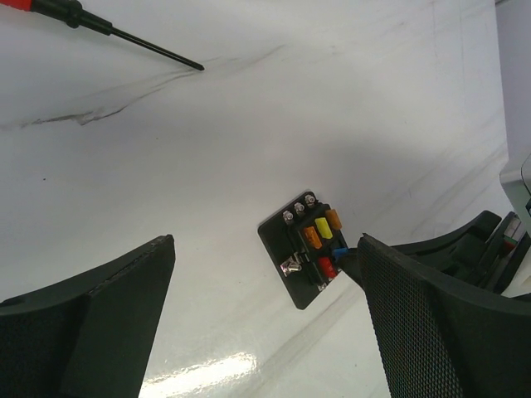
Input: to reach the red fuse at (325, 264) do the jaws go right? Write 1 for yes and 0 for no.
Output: 1
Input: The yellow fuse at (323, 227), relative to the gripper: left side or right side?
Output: Right
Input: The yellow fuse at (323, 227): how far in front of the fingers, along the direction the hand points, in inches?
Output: ~3.0 inches
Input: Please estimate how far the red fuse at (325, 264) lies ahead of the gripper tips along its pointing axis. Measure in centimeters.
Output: ~5.2 centimeters
